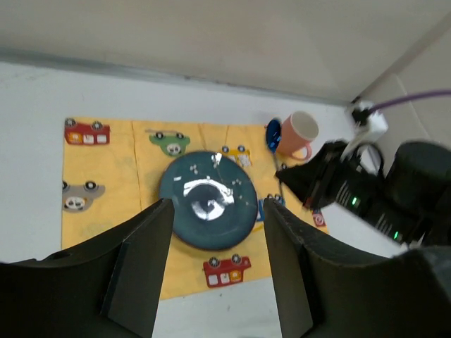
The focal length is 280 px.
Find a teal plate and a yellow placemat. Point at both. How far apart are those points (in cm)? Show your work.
Teal plate: at (212, 193), depth ≈ 57.6 cm
Yellow placemat: at (116, 158), depth ≈ 53.9 cm
Offset in the image plane ≈ 19.9 cm
Depth offset = 57.6 − 53.9 = 3.7 cm
Total distance = √(offset in the image plane² + depth offset²) = √(19.9² + 3.7²) = 20.2 cm
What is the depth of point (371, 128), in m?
0.325
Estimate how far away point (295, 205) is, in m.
0.665
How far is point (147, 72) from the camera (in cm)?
65.8
